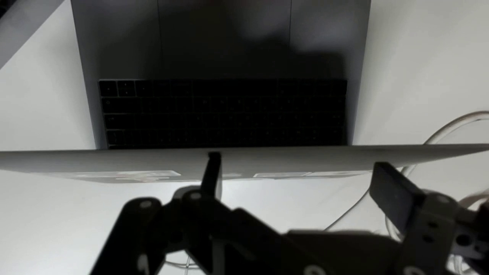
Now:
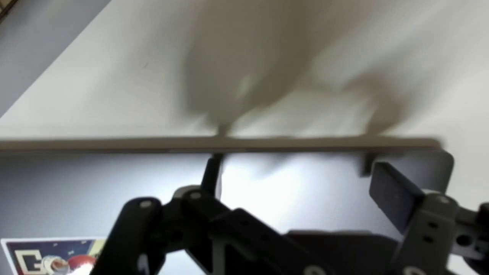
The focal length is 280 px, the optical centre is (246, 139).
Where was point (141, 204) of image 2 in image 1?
on the gripper
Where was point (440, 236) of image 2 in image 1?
on the gripper
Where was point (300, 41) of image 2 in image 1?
out of view
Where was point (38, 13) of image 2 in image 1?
out of view
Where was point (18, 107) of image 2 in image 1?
out of view
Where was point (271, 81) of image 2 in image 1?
out of view
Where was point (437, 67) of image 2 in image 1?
out of view
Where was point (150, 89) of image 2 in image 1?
out of view
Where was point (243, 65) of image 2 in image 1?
out of view
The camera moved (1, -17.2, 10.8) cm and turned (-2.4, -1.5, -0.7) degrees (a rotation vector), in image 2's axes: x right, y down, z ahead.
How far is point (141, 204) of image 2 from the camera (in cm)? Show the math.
Same point in image 1: it moves with the camera, so can't triangulate
Estimated depth ≈ 10.5 cm
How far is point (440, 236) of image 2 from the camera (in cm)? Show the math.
Same point in image 1: it moves with the camera, so can't triangulate
Estimated depth ≈ 8.7 cm
